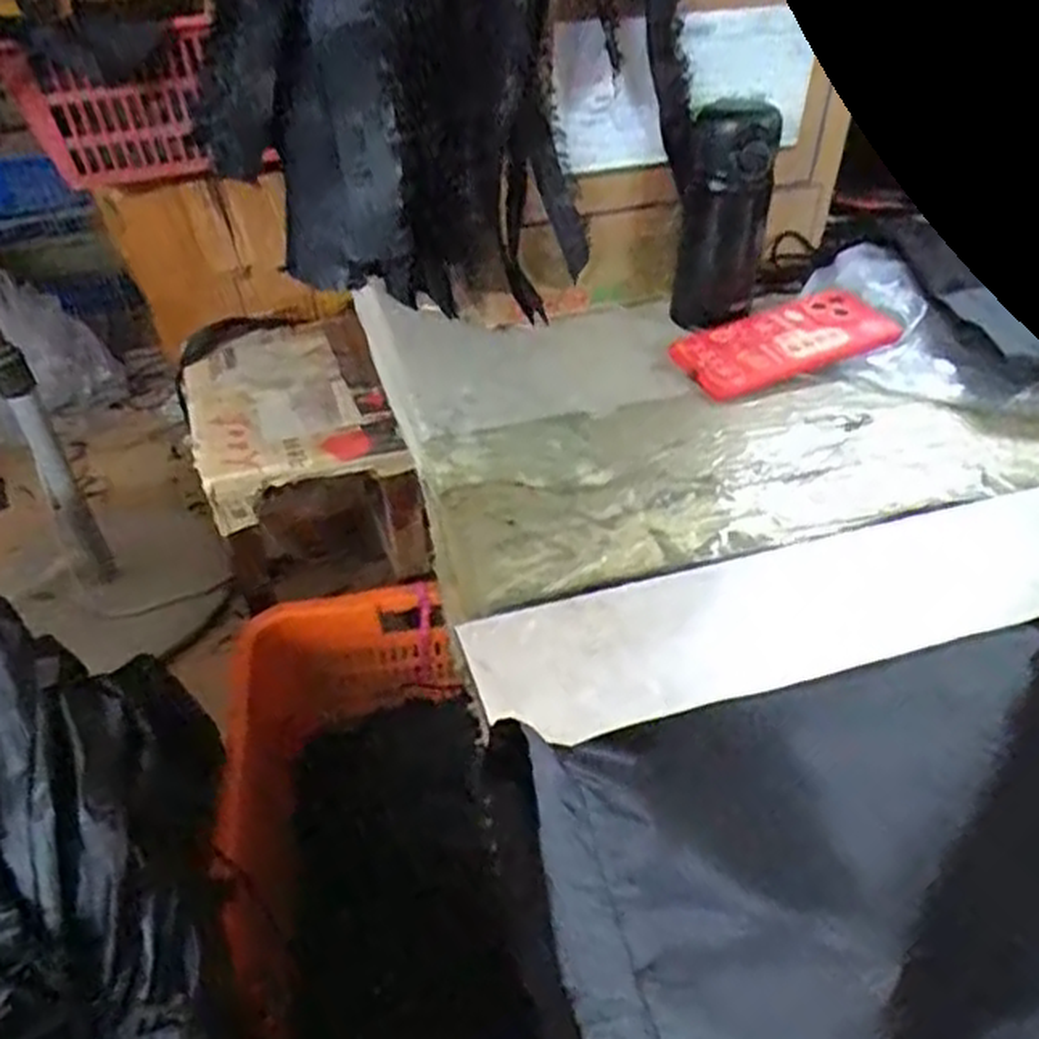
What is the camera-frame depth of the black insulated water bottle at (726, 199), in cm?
68.1
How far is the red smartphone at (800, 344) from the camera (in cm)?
67.8
